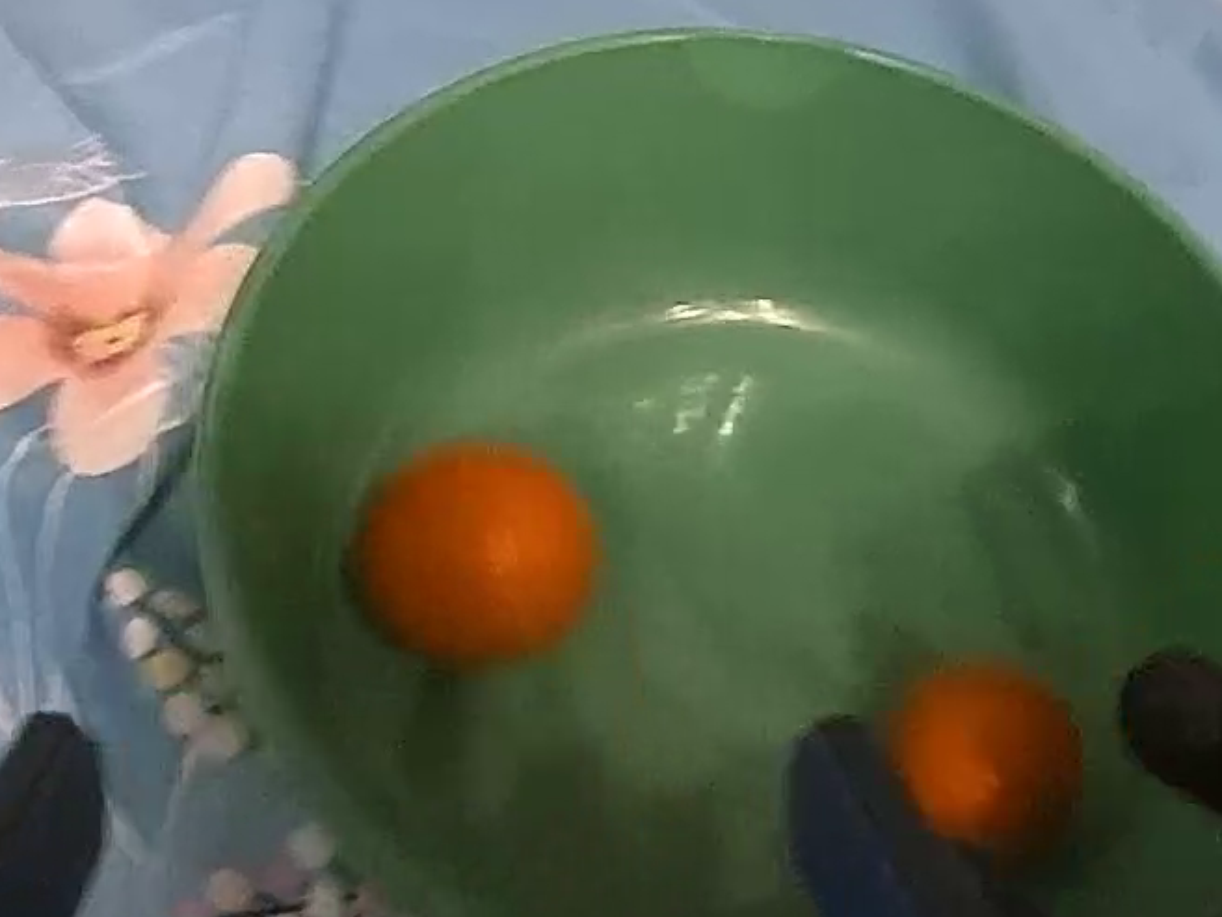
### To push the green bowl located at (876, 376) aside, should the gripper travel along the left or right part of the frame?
right

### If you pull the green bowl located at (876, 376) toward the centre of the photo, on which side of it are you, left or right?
left

